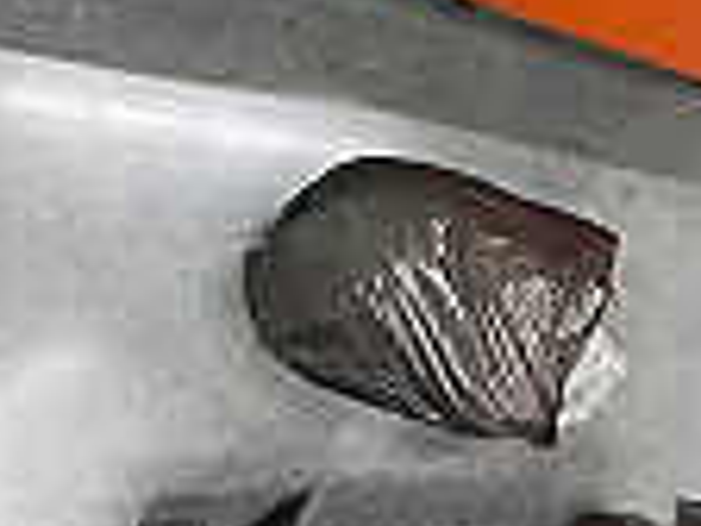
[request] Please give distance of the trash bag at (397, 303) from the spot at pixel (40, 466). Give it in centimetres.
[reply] approx. 41.1 cm
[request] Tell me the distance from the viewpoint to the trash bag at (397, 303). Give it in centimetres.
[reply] approx. 48.4 cm
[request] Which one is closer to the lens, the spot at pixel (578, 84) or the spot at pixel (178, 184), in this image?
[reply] the spot at pixel (178, 184)
